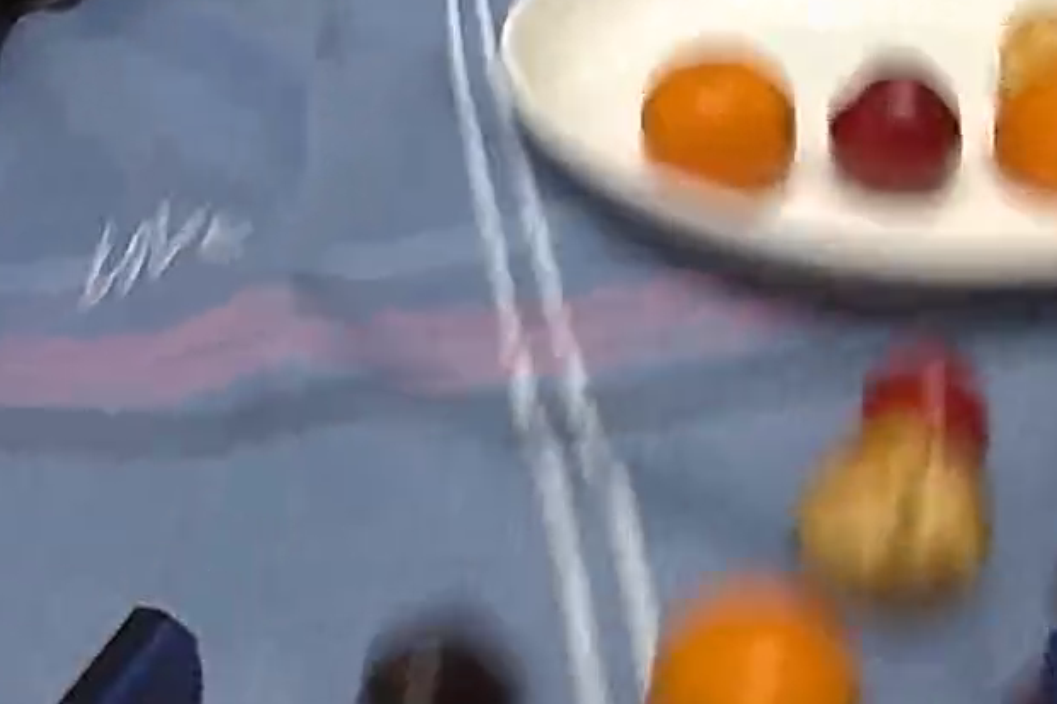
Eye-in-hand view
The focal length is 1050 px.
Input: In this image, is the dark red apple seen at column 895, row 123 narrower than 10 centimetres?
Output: Yes.
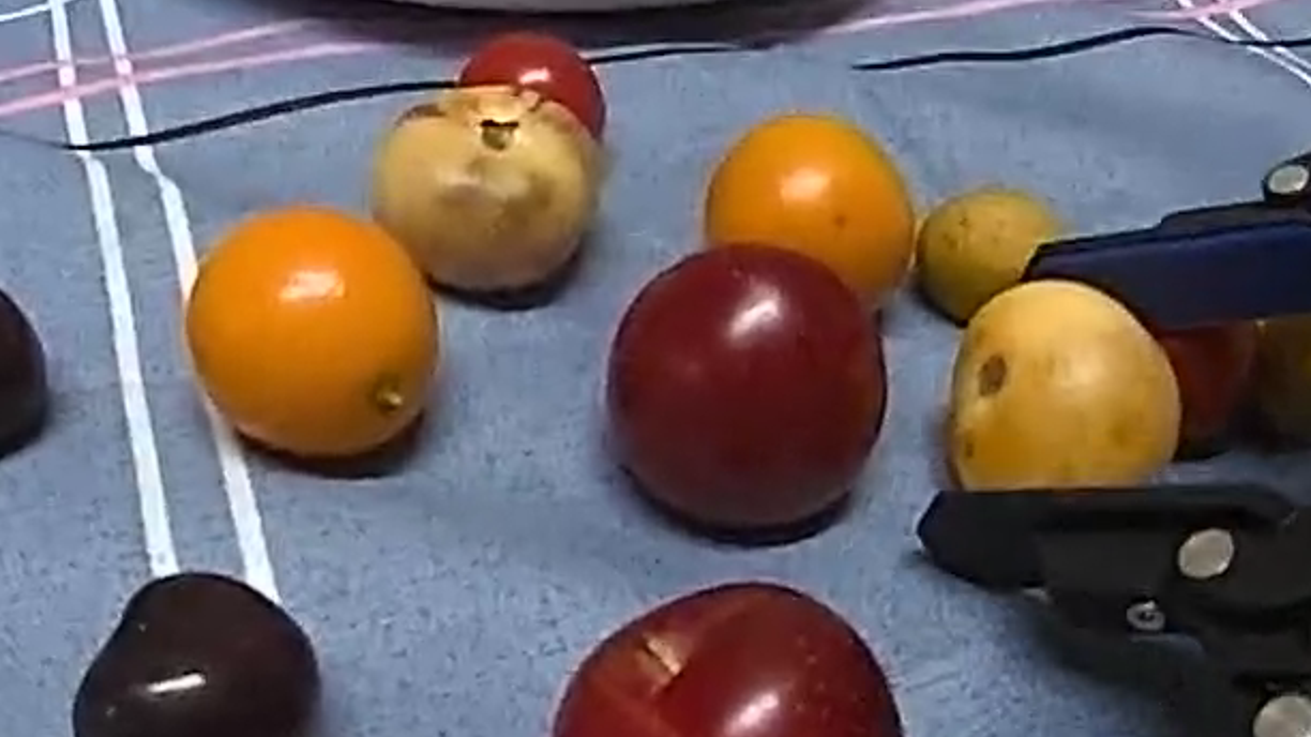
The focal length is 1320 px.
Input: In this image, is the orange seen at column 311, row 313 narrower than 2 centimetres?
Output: No.
